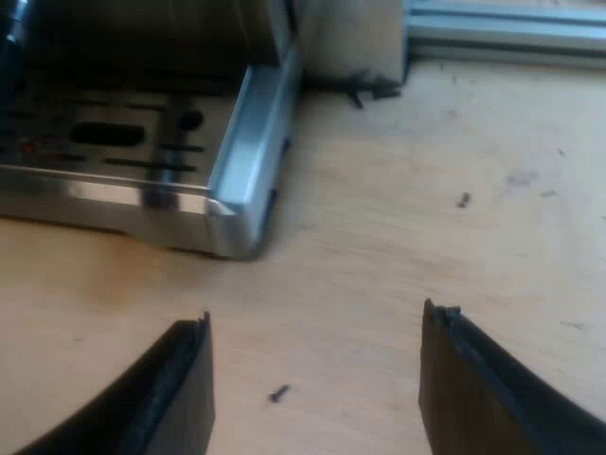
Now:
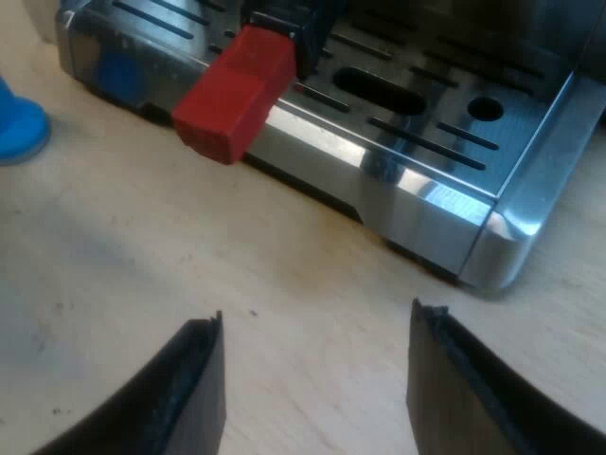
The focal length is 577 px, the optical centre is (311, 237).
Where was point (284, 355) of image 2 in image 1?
[108, 363]
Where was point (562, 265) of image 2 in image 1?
[299, 211]
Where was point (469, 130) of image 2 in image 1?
[182, 142]
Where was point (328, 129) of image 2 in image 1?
[75, 180]
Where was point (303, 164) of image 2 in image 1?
[73, 211]
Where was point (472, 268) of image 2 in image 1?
[221, 244]
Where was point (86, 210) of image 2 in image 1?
out of view
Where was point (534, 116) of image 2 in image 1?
[227, 112]
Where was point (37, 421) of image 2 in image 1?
out of view
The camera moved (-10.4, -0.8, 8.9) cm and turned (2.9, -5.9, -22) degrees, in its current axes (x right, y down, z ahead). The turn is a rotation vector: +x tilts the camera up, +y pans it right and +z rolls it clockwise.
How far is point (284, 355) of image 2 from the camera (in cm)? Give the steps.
In image 1: (108, 363)
Lens distortion: small
With the camera's turn undone = (108, 363) rotated by (-2.9, 5.9, 22) degrees = (133, 316)
Disparity in x = 133 - 284 = -151 px
Pixels from centre = 133 - 311 = -178 px
Depth = (focal length × move right - pixels from centre × move ahead) / disparity = (577 × (-10.4) - (-178) × 8.9) / (-151) = (-6000.8 - (-1584.2)) / (-151) = -4416.6 / (-151) = 29.2 cm
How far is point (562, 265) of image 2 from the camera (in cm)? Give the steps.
In image 1: (299, 211)
Lens distortion: small
With the camera's turn undone = (299, 211) rotated by (-2.9, 5.9, 22) degrees = (362, 248)
Disparity in x = 362 - 562 = -200 px
Pixels from centre = 362 - 311 = 51 px
Depth = (focal length × move right - pixels from centre × move ahead) / disparity = (577 × (-10.4) - 51 × 8.9) / (-200) = (-6000.8 - 453.9) / (-200) = -6454.7 / (-200) = 32.3 cm
